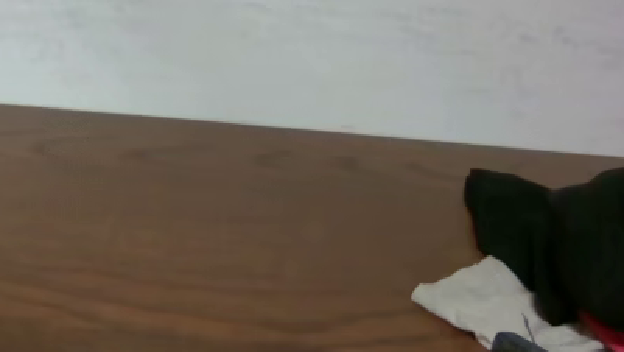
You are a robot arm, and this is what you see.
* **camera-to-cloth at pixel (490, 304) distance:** 374 mm.
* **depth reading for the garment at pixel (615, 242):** 331 mm.
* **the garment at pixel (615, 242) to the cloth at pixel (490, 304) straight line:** 87 mm.
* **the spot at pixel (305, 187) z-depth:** 500 mm.
